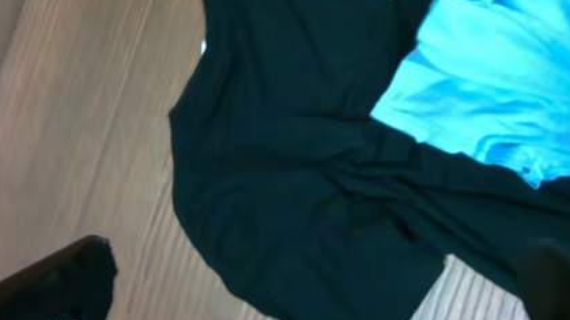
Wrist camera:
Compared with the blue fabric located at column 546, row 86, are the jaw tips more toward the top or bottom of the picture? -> Bottom
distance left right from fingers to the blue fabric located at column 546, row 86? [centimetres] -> Right: 18.4 centimetres
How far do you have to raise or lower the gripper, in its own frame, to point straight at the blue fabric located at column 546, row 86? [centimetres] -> Down: 6.8 centimetres
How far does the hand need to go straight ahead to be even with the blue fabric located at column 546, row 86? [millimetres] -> 258 millimetres
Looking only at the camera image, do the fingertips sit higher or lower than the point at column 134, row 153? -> Lower
